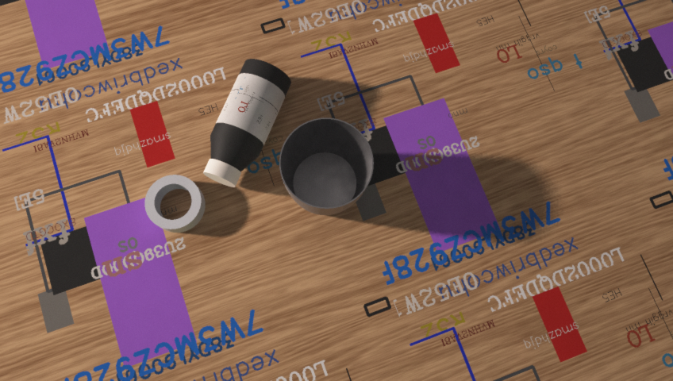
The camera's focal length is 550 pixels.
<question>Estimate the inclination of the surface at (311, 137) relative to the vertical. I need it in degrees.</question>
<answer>7 degrees</answer>
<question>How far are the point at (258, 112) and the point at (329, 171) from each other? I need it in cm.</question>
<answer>8.4 centimeters</answer>
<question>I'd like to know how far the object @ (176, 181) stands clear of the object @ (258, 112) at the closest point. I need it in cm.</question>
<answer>1.1 centimeters</answer>
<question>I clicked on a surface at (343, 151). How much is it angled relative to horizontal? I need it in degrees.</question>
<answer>80 degrees</answer>
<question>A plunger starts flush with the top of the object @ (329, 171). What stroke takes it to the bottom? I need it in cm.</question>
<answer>6.7 centimeters</answer>
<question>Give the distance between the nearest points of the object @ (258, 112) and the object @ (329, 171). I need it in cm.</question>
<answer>2.8 centimeters</answer>
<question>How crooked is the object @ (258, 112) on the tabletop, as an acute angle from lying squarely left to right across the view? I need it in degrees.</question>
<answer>69 degrees</answer>
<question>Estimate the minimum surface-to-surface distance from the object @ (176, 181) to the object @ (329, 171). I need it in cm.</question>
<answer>7.6 centimeters</answer>
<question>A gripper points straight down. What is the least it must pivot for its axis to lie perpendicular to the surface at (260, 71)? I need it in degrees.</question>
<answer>2 degrees</answer>
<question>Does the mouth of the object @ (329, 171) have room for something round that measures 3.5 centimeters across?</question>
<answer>Yes</answer>
